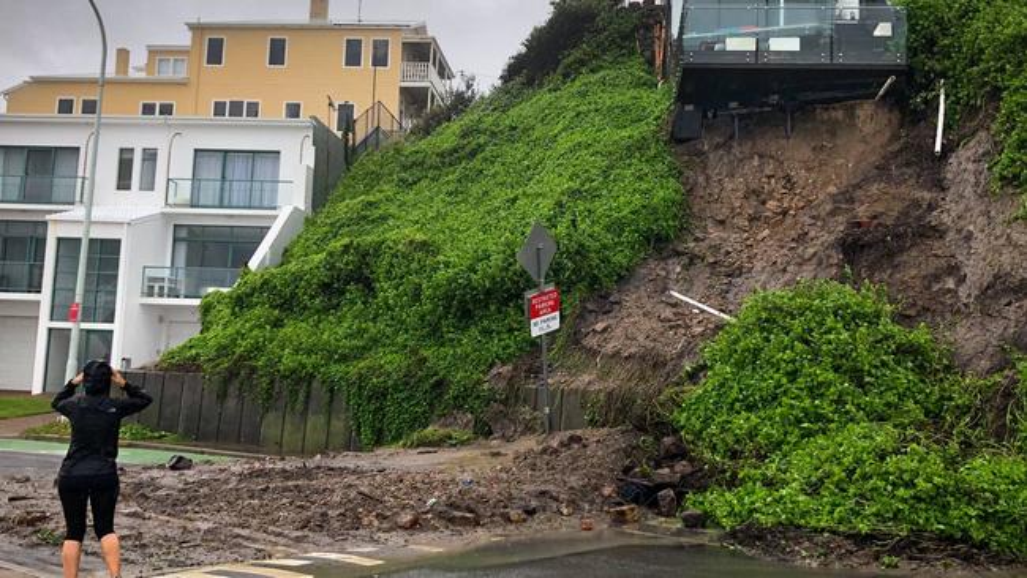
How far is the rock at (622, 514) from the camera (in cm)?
963.3
